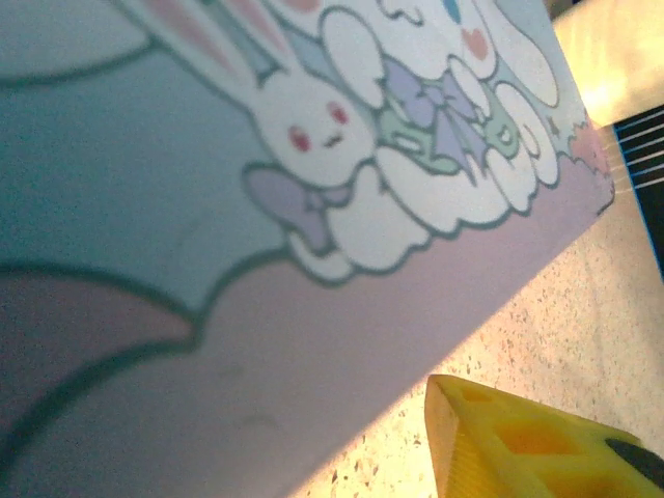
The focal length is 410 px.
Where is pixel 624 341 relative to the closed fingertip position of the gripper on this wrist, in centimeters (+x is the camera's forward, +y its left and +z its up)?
(23.8, -24.1, -4.3)

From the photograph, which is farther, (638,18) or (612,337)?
(638,18)

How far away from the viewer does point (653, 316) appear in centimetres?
41.8

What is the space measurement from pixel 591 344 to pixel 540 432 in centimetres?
26.1

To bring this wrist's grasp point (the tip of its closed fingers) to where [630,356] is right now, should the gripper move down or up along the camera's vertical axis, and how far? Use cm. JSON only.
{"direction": "down", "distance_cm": 5.6}

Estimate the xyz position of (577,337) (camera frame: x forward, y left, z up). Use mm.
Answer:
(266, -163, -59)

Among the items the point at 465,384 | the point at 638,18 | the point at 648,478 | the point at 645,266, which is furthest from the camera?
the point at 645,266

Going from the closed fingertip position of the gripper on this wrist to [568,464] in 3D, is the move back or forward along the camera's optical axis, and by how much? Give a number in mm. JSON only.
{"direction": "back", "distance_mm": 36}

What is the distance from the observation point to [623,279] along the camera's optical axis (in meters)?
0.38

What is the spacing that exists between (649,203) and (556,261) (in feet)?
1.39

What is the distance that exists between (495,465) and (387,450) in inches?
3.33

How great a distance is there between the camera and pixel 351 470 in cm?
12.1

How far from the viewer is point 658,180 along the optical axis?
0.56 m

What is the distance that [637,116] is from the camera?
58.3cm

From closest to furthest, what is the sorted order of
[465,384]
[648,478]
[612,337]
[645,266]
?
[648,478] → [465,384] → [612,337] → [645,266]

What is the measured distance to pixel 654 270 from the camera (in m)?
0.48

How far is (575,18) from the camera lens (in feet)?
1.41

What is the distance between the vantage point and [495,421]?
6.8cm

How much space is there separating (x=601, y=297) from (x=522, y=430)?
313mm

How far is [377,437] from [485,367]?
7.7 centimetres

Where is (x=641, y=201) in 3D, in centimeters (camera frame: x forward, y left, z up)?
(57.6, -44.7, 6.7)

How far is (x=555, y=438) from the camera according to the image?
66mm

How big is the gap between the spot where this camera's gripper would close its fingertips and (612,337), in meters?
0.32

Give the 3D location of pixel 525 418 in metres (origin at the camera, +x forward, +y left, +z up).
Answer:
(0.069, -0.034, -0.029)

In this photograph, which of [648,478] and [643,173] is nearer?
[648,478]

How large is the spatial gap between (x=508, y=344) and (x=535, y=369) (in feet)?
0.10

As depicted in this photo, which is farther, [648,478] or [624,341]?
[624,341]
